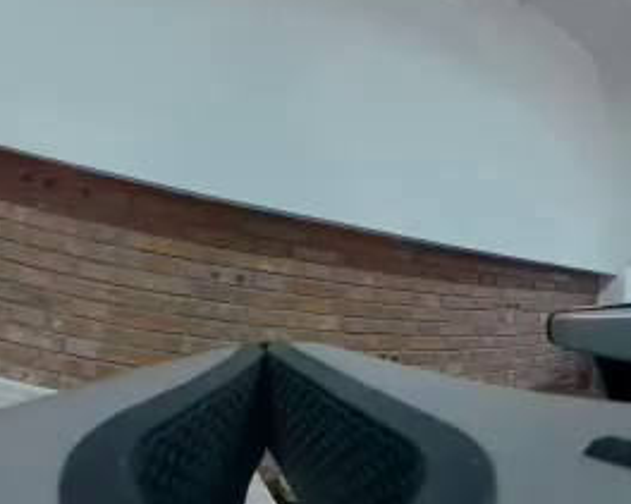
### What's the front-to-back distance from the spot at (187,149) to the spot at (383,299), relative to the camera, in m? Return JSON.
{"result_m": 0.49}

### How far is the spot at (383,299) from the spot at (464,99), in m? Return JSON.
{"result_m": 0.98}

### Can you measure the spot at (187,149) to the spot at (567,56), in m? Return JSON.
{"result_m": 2.76}

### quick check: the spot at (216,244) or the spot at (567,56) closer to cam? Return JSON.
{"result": "spot at (216,244)"}

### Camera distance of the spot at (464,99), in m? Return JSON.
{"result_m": 1.54}

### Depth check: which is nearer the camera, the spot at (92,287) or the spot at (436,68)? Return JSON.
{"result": "spot at (92,287)"}

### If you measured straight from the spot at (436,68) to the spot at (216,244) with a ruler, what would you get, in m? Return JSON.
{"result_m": 1.22}

